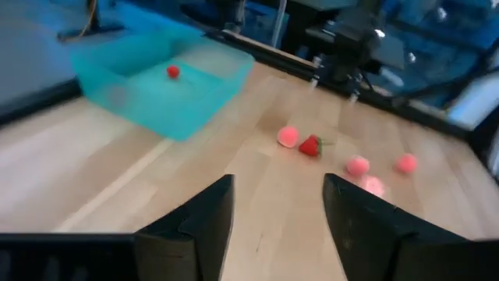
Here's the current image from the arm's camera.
<question>If the strawberry located at 310,147 were mistakenly moved to exactly where the red cherry located at 172,70 is, would it shift to the left or right?</question>
<answer>left</answer>
<question>Is it true that the red cherry located at 172,70 is anywhere but the right half of the image?</question>
<answer>yes</answer>
<question>Suppose a haze effect is added that grows stronger toward the bottom of the picture; which of the strawberry located at 310,147 or the red cherry located at 172,70 looks hazier?</question>
<answer>the strawberry</answer>
